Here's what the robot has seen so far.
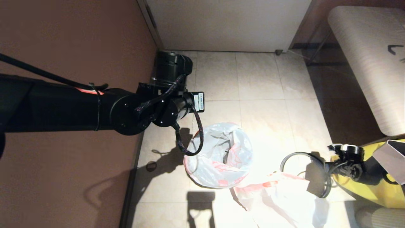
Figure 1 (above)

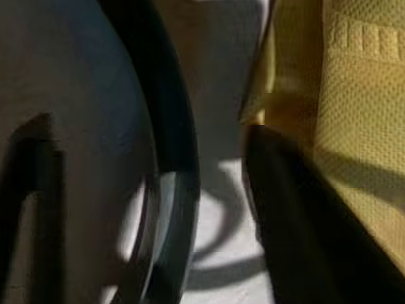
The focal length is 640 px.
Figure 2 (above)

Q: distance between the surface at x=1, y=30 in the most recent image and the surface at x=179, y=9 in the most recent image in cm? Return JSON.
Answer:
{"estimate_cm": 5.4}
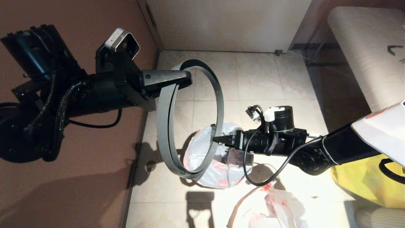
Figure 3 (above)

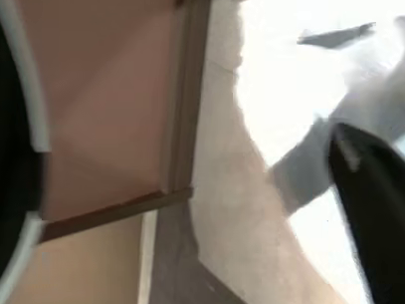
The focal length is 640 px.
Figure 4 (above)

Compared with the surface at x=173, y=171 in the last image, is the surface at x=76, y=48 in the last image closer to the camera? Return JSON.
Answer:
{"estimate": true}
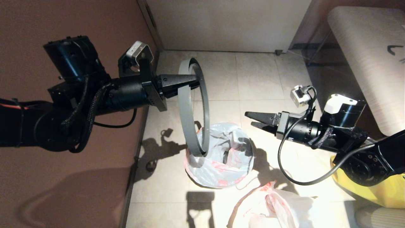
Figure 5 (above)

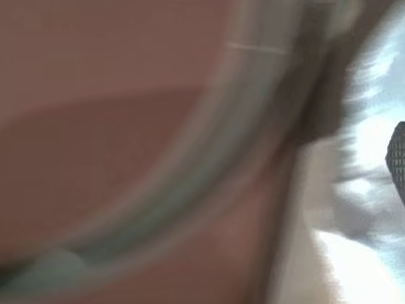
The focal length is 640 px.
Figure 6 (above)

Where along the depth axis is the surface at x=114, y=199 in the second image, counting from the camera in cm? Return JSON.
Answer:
{"estimate_cm": 21.2}
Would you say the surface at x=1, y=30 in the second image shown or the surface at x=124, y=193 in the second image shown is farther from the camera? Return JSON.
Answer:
{"estimate": "surface at x=124, y=193 in the second image shown"}
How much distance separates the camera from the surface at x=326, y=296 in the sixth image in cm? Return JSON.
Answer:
{"estimate_cm": 80.4}
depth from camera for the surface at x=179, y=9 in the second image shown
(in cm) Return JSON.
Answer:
{"estimate_cm": 19.7}
